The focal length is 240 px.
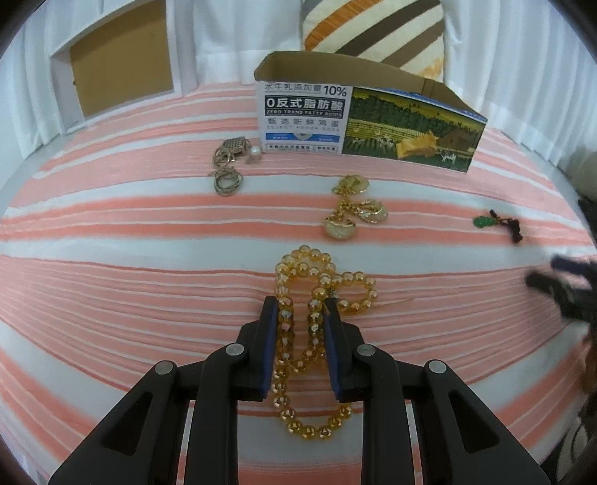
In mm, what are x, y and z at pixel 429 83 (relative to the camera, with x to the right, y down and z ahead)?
(237, -290, 306)

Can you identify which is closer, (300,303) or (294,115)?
(300,303)

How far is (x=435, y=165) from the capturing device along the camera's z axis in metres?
0.249

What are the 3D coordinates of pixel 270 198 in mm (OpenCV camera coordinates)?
(-23, -36, 188)

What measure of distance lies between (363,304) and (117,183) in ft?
0.891

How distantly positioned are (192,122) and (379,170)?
0.284 metres

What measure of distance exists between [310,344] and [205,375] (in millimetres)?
61

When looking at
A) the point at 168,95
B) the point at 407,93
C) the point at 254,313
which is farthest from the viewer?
the point at 168,95

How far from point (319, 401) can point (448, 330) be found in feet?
0.291

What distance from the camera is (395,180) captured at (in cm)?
21.8

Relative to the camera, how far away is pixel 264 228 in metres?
0.166

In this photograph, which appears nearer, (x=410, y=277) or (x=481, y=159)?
(x=410, y=277)

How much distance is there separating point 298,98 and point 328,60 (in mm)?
203

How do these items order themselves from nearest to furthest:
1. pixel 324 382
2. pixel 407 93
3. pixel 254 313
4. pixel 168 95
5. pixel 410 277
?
pixel 324 382 < pixel 254 313 < pixel 410 277 < pixel 407 93 < pixel 168 95

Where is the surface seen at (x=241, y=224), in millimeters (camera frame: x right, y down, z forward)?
(-41, -13, 167)

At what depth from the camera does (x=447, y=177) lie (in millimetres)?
236

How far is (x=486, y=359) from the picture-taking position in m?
0.102

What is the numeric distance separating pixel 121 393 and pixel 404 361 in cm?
15.8

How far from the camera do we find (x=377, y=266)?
0.489 ft

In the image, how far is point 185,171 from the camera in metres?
0.213

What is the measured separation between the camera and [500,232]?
184 mm

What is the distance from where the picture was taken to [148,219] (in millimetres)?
168
